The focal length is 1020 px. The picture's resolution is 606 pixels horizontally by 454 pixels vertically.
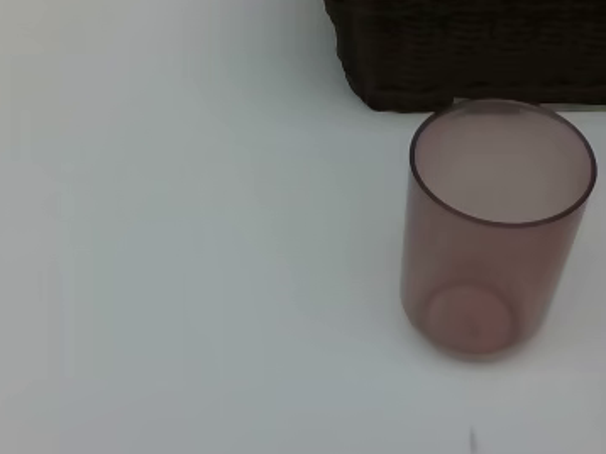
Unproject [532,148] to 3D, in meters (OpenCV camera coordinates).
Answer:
(0.089, -0.030, 0.402)

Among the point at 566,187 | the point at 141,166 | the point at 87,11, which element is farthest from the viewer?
the point at 87,11

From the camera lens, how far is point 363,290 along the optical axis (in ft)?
1.519

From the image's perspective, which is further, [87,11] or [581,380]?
[87,11]

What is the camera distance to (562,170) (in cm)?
39.4

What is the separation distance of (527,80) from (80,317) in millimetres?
249

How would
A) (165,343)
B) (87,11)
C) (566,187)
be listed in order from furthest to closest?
(87,11) > (165,343) > (566,187)

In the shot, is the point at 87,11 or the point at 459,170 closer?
the point at 459,170

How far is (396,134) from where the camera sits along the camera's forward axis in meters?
0.529

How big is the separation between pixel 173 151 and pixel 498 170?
0.181 meters

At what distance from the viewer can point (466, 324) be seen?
1.358 feet

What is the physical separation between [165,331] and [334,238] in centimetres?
9.3

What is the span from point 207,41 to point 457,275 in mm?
247

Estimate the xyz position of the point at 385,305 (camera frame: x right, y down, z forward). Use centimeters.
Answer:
(3.7, 3.5, 45.7)

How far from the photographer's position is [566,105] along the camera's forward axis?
54.1 centimetres

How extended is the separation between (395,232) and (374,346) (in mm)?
66

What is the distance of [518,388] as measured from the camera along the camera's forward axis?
43.0cm

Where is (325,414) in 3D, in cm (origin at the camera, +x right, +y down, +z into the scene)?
(0.9, 7.7, 42.0)

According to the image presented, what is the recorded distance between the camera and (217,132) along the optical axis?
529mm

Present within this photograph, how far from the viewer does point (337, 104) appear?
0.544 metres

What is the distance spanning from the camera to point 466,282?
39.4cm

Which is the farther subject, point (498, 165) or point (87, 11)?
point (87, 11)
